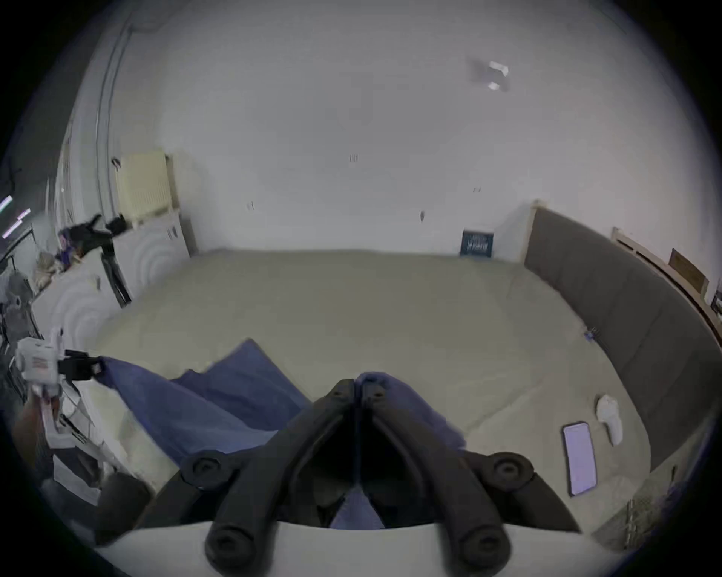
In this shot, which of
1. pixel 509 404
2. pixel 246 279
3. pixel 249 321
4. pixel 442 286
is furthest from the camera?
pixel 246 279

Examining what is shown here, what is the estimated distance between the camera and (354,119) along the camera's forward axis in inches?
31.88

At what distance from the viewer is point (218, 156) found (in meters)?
0.967

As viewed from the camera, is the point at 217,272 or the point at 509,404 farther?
the point at 217,272

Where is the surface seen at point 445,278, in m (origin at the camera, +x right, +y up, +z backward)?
(0.333, 0.038, -0.801)

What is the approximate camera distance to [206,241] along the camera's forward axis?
1.293 metres

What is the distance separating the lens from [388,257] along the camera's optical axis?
3.321ft

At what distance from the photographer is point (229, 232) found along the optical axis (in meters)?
1.225

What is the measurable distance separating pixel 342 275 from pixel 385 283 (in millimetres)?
176

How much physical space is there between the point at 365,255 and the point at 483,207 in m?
0.652

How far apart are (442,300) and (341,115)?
949 millimetres

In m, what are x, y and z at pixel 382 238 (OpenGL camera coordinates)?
(0.110, 0.262, -1.092)

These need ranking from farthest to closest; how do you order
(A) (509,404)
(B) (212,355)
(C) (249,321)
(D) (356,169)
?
(D) (356,169) > (C) (249,321) > (B) (212,355) > (A) (509,404)

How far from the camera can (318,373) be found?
440mm

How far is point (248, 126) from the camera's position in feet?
2.842

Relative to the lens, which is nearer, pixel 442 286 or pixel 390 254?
pixel 442 286

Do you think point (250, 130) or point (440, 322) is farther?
point (250, 130)

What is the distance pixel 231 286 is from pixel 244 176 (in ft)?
2.298

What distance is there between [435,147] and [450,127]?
132mm

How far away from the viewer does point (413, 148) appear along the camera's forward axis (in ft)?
2.763

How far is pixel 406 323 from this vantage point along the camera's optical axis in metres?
0.580

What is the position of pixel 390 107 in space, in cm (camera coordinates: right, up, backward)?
(13.5, 83.9, -75.4)

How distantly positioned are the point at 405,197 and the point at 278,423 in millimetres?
1015
